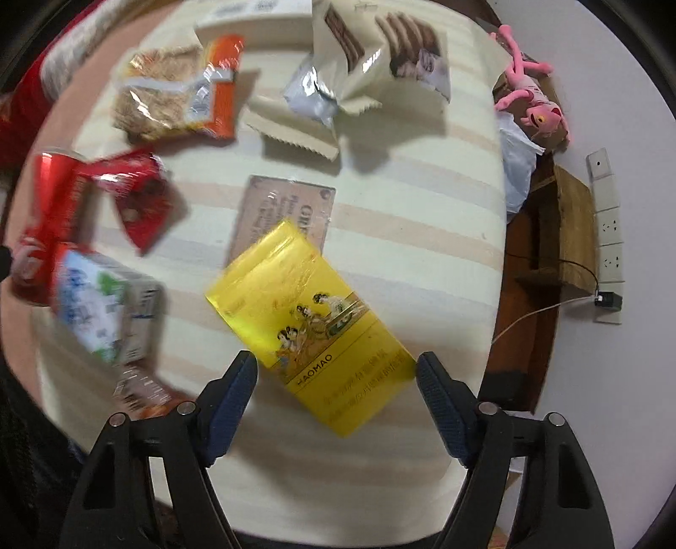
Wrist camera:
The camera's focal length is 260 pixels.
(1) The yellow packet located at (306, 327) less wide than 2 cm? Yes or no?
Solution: no
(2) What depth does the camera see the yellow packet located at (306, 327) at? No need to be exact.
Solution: 4 in
